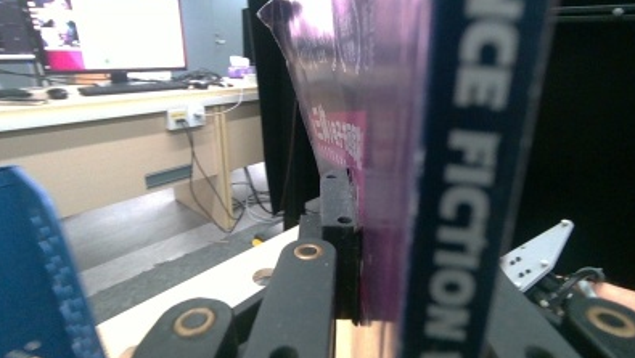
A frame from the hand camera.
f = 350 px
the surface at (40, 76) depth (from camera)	146 centimetres
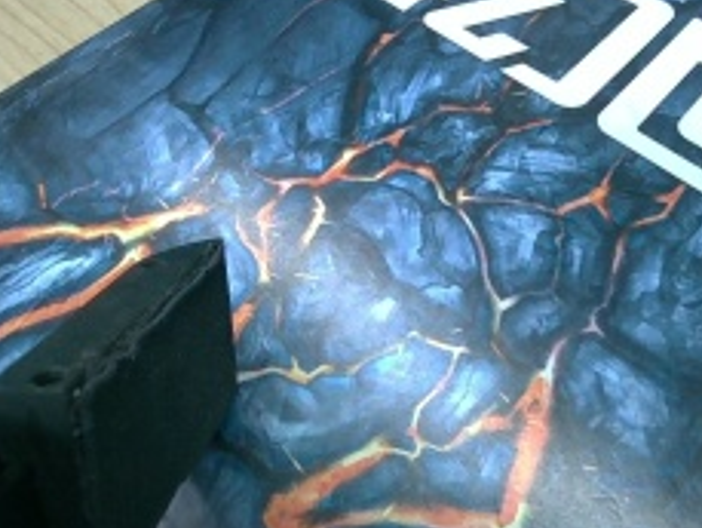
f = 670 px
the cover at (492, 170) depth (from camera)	12 centimetres
